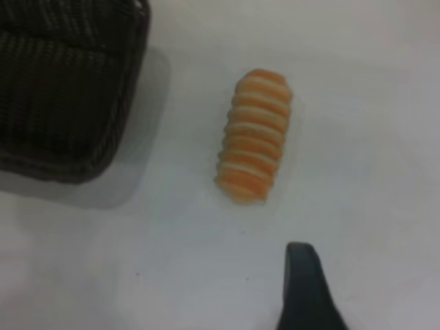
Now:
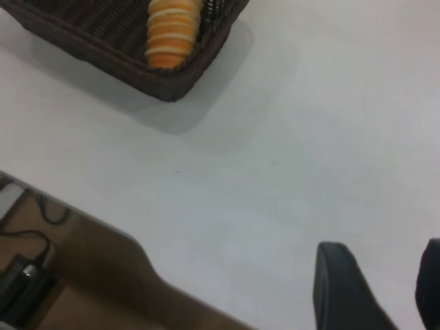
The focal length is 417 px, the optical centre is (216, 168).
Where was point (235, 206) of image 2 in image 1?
[210, 297]
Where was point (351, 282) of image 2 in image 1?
on the gripper
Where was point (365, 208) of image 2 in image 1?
[351, 261]
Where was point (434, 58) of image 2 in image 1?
[389, 57]
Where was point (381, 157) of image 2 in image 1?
[356, 194]
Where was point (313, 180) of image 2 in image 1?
[288, 242]
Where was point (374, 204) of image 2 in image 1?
[359, 253]
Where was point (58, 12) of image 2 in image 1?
out of view
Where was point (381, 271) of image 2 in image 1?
out of view
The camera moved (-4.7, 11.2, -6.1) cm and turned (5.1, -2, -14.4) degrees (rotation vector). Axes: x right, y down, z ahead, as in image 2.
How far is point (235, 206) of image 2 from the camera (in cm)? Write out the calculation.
Match in image 1: (210, 297)
Lens distortion: small
Corrected for the turn = (210, 297) rotated by (-5.1, 2, 14.4) degrees = (187, 334)
Disparity in y = 334 − 206 = 128 px
Pixels from centre = 334 − 168 = 166 px
Depth = (focal length × move down − pixels from centre × move ahead) ÷ disparity = (417 × 11.2 − 166 × (-6.1)) ÷ 128 = (4670.4 − (-1012.6)) ÷ 128 = 5683 ÷ 128 = 44.4 cm
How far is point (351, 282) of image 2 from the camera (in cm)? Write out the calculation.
Match in image 1: it moves with the camera, so can't triangulate
Depth by eye ≈ 10.0 cm
